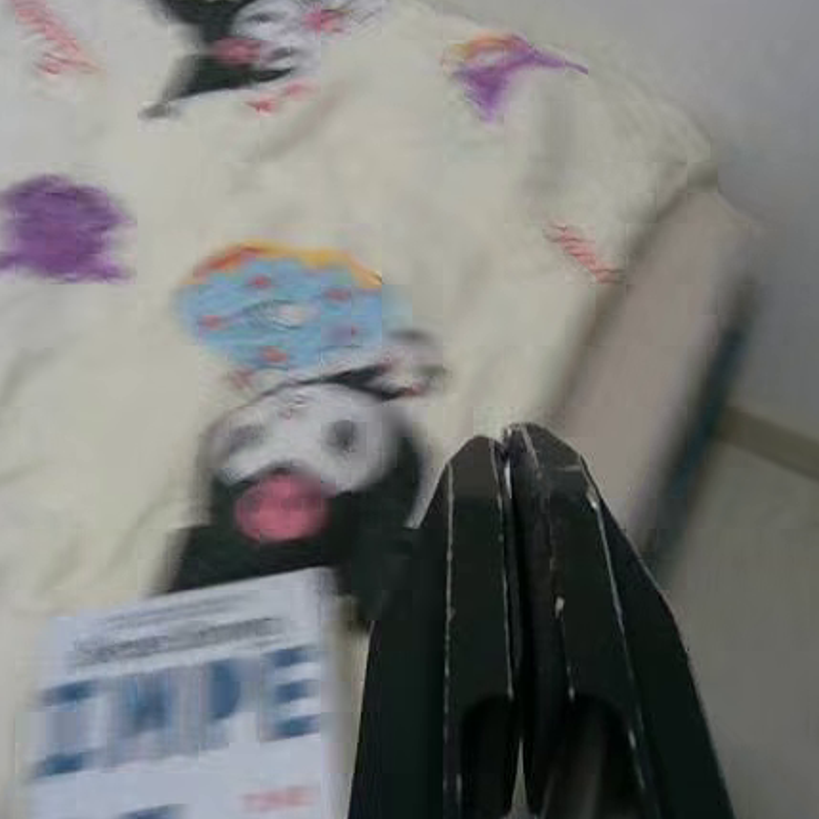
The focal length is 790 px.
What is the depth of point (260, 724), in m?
0.356
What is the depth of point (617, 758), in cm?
6.6
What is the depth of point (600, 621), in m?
0.073
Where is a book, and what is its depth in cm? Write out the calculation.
Location: (184, 701)
Opposite edges: (37, 701), (338, 701)
Size in the image = 338 - 37 = 301 px
True size ≈ 14.1 cm
Depth = focal length * true size / size in the image = 790 * 14.1 / 301 = 37.0 cm
